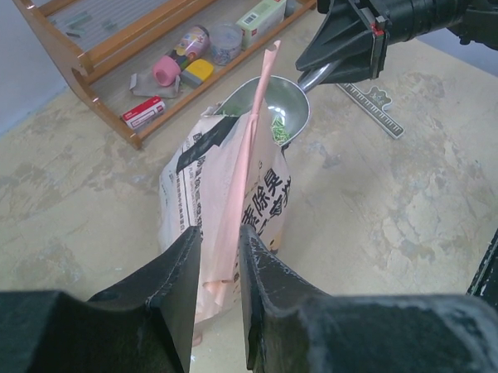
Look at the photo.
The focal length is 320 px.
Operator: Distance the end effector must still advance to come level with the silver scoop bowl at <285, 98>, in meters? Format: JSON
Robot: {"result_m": 0.22}
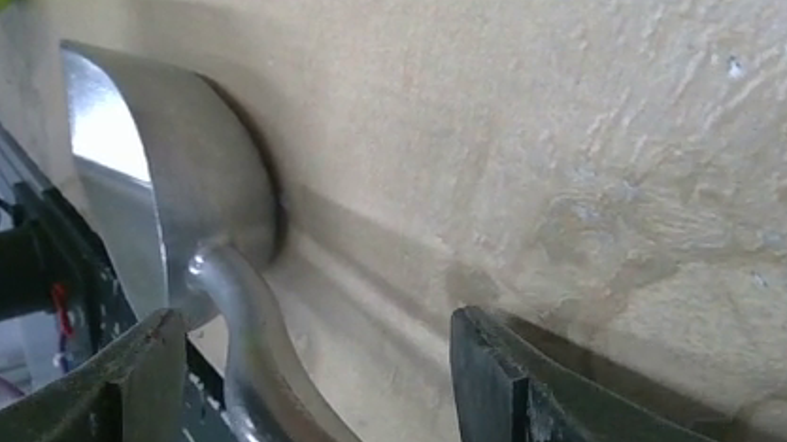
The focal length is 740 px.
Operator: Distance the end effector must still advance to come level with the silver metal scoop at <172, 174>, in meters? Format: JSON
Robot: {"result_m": 0.06}
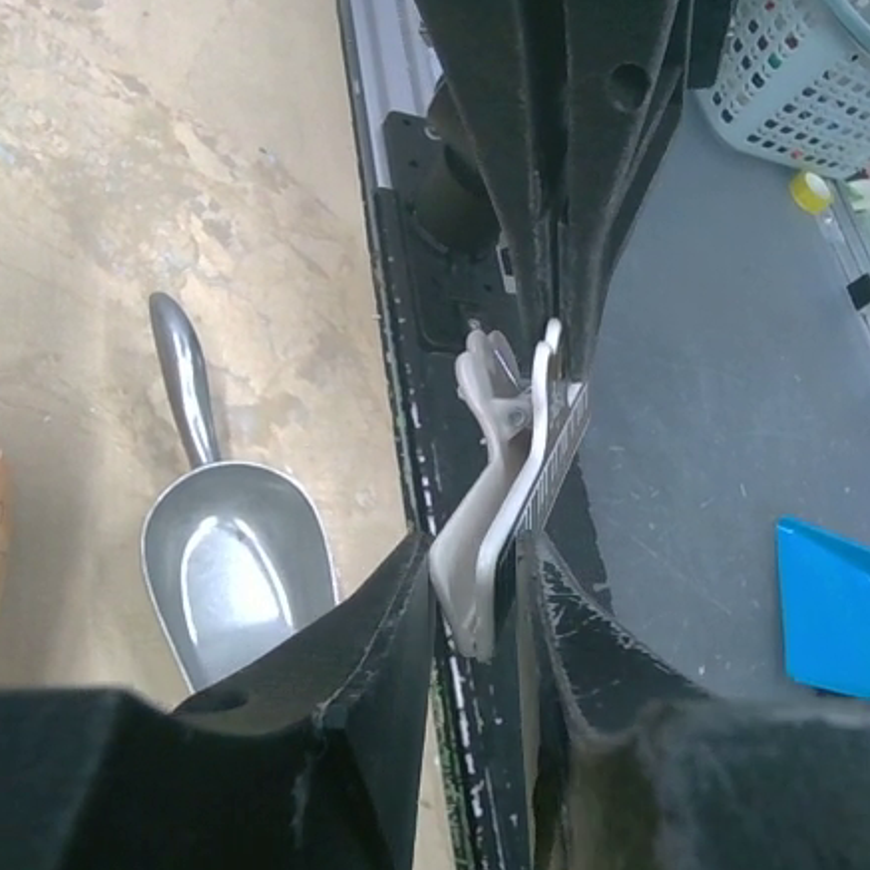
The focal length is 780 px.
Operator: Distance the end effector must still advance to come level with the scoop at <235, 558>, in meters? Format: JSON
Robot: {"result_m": 0.12}
